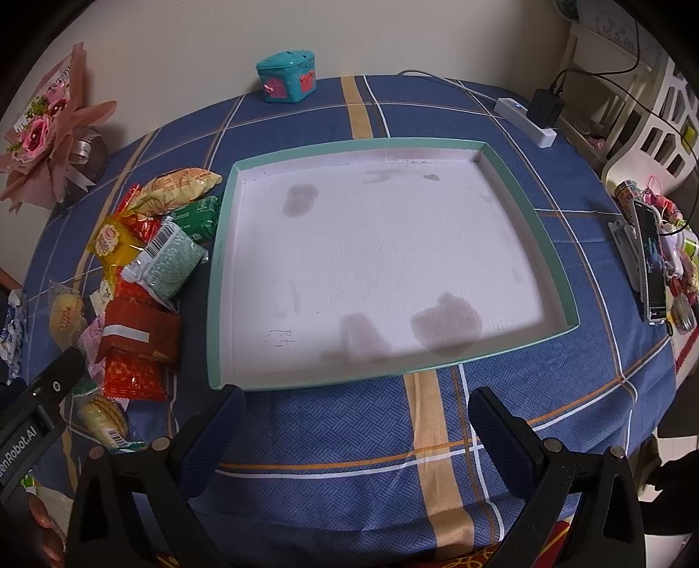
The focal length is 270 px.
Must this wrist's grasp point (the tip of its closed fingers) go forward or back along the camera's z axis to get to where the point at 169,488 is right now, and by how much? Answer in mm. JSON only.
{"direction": "back", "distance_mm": 85}

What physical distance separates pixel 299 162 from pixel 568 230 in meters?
0.319

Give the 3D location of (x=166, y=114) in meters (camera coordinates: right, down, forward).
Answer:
(-0.397, -0.409, 0.351)

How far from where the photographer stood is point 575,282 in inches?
8.28

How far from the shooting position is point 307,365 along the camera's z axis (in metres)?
0.190

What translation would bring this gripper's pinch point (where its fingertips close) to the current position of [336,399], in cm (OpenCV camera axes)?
(-1.4, 2.8, 5.1)

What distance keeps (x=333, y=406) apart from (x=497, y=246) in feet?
0.661

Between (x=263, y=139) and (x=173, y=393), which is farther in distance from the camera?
(x=263, y=139)

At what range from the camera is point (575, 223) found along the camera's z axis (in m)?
0.239

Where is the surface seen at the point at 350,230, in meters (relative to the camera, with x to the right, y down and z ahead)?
(-0.003, -0.068, 0.231)

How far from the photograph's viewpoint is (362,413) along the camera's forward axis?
177mm

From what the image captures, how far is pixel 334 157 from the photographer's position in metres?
0.253

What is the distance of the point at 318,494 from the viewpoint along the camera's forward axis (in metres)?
0.155

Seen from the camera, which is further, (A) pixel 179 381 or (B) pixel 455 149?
(B) pixel 455 149

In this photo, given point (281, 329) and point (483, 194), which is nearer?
point (281, 329)

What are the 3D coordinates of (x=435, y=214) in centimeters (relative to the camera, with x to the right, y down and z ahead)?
(7.7, -8.9, 23.7)

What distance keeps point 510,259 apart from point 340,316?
0.165 metres

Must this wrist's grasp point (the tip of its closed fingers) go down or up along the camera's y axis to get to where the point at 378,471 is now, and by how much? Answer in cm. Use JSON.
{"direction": "down", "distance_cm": 7.6}

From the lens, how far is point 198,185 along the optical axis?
240 millimetres

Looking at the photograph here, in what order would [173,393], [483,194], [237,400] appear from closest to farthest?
1. [237,400]
2. [173,393]
3. [483,194]

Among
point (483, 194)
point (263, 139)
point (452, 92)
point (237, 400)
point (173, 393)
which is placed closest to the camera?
point (237, 400)

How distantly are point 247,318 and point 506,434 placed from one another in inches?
7.57

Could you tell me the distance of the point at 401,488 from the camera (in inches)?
6.10

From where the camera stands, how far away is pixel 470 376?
0.184 meters

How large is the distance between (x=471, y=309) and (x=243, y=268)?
0.640ft

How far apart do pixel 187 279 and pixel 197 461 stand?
20.7cm

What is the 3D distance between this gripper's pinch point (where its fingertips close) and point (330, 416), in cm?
6.3
